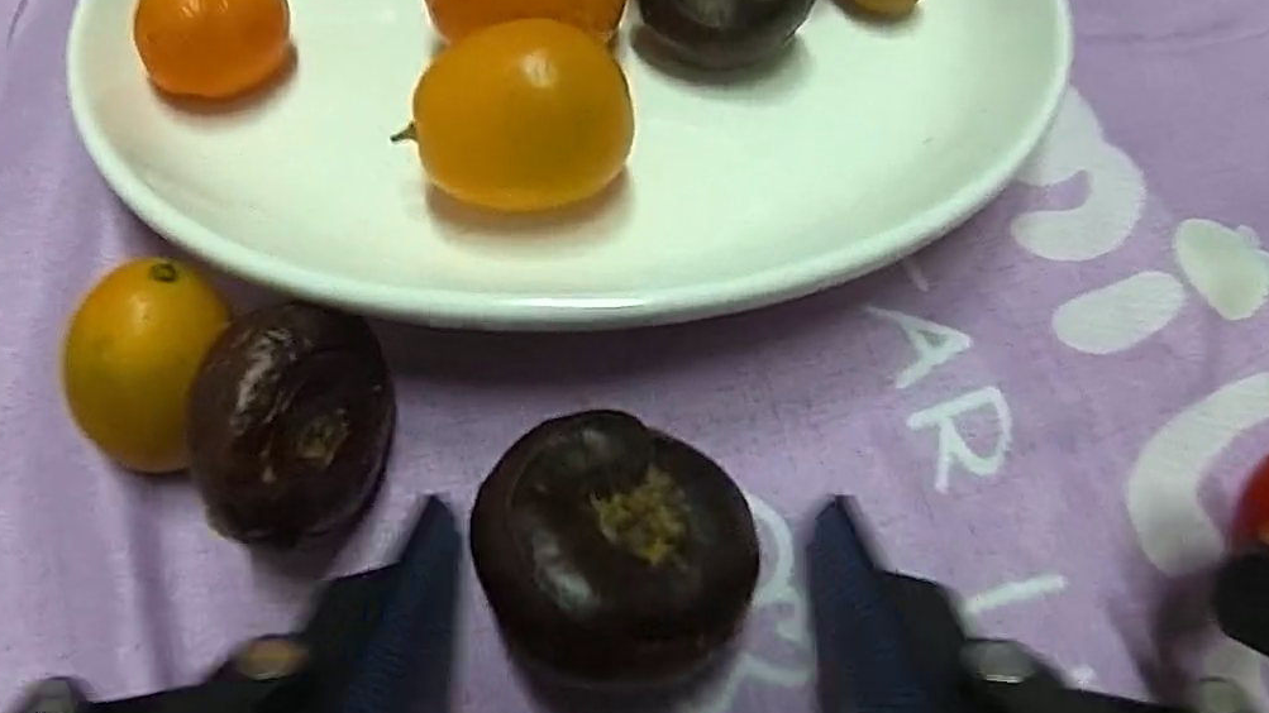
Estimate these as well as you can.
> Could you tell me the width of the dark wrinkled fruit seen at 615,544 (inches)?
1.6 inches.
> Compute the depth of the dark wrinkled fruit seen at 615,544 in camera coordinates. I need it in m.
0.101 metres.
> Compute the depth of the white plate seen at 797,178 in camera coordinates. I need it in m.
0.161 metres.
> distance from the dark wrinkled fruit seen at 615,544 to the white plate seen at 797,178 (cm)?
9.2 centimetres.
